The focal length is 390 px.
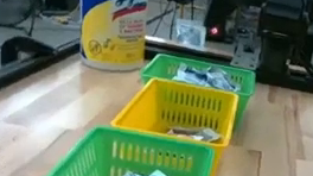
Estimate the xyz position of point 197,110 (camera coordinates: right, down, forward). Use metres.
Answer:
(0.055, 0.029, 0.509)

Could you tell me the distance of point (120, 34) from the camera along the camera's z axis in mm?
681

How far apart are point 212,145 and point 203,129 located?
0.15 meters

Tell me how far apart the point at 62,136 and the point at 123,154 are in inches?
5.07

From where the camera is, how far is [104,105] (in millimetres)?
567

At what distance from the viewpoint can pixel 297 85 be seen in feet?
2.32

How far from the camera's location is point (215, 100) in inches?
19.62

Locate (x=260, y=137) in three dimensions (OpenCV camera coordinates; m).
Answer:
(0.143, 0.067, 0.515)

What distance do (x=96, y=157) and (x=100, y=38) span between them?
0.34m

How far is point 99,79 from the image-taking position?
650 mm

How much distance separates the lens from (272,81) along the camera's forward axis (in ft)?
2.38

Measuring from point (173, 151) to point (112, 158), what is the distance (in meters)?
0.06

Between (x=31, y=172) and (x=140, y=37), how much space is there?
0.36 metres

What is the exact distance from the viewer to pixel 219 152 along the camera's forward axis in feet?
1.18

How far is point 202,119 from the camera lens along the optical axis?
509 millimetres

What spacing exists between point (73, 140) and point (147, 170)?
133mm

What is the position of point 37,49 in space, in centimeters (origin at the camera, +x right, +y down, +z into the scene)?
(-18.8, -5.9, 68.9)

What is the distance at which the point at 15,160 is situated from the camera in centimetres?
42.7
